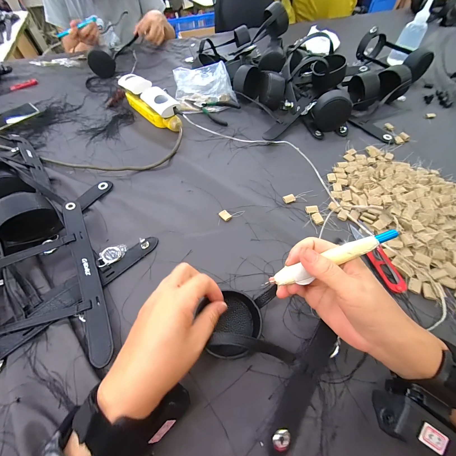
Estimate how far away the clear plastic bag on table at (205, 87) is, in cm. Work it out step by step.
Endpoints: (175, 96), (232, 87)
Real size ≈ 15.0 cm
Apparent size = √((232 - 175)² + (96 - 87)²) = 58 px
Focal length ≈ 220 px
Depth = focal length · real size / apparent size = 220 · 15.0 / 58 = 56.9 cm
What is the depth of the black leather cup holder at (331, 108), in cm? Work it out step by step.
Endpoints: (331, 90), (331, 131)
Real size ≈ 9.2 cm
Apparent size = 131 - 90 = 41 px
Depth = focal length · real size / apparent size = 220 · 9.2 / 41 = 49.4 cm
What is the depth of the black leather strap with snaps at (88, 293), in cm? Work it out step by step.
Endpoints: (72, 201), (103, 367)
Real size ≈ 24.4 cm
Apparent size = √((103 - 72)² + (367 - 201)²) = 169 px
Depth = focal length · real size / apparent size = 220 · 24.4 / 169 = 31.8 cm
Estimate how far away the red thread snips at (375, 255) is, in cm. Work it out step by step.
Endpoints: (351, 224), (398, 293)
Real size ≈ 12.5 cm
Apparent size = √((398 - 351)² + (293 - 224)²) = 83 px
Depth = focal length · real size / apparent size = 220 · 12.5 / 83 = 33.1 cm
